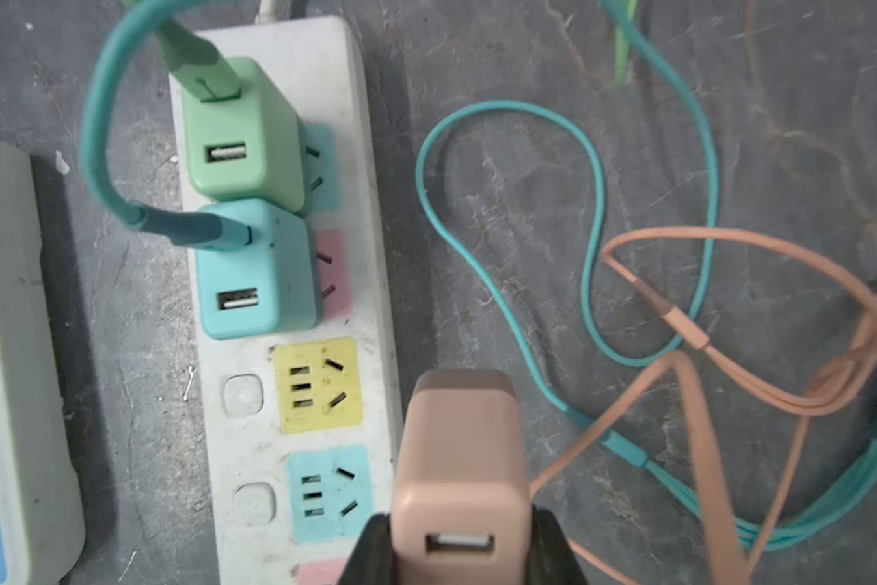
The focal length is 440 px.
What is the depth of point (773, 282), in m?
0.216
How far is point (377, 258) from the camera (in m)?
0.186
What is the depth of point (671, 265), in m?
0.215
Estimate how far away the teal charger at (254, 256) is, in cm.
12.8
